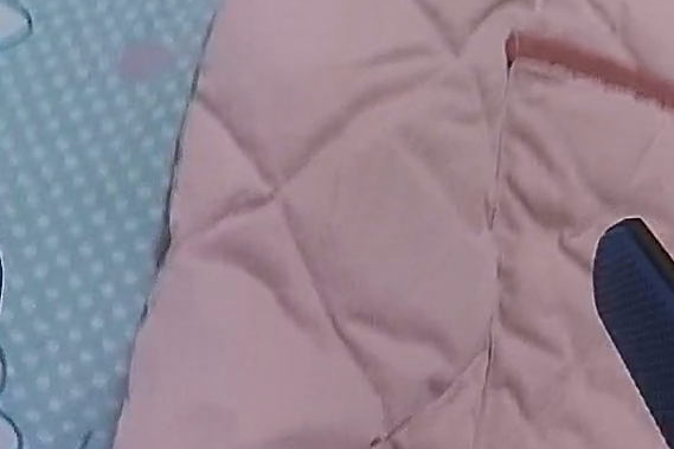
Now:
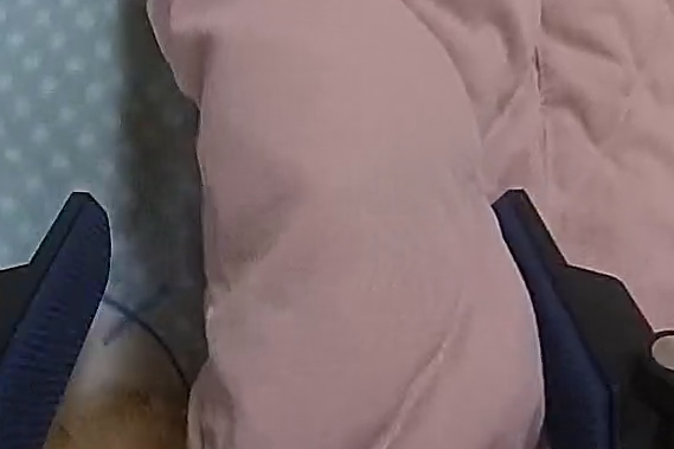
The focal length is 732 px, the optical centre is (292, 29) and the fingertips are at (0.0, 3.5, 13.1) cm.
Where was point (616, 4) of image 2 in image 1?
[567, 305]
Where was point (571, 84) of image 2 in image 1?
[512, 371]
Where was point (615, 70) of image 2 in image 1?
[554, 361]
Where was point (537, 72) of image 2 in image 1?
[486, 358]
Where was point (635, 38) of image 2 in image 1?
[579, 334]
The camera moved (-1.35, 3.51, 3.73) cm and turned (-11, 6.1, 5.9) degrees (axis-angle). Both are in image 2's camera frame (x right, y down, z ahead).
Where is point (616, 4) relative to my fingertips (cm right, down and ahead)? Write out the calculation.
Match in image 1: (567, 305)
Lens distortion: too large to triangulate
Depth by eye ≈ 14.9 cm
Right of the camera ≈ 7.1 cm
Down from the camera ≈ -0.6 cm
From the fingertips = (right, down, depth) − fingertips = (7.1, -0.6, 14.9) − (0.0, 3.5, 13.1) = (7.1, -4.1, 1.8) cm
Would closing now pinch that exact spot? no
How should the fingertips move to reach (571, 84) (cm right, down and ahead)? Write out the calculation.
Match in image 1: (512, 371)
Lens distortion: too large to triangulate
Depth by eye ≈ 13.9 cm
Right of the camera ≈ 5.6 cm
Down from the camera ≈ 1.1 cm
From the fingertips = (right, down, depth) − fingertips = (5.6, 1.1, 13.9) − (0.0, 3.5, 13.1) = (5.6, -2.4, 0.8) cm
Would closing now pinch that exact spot? no
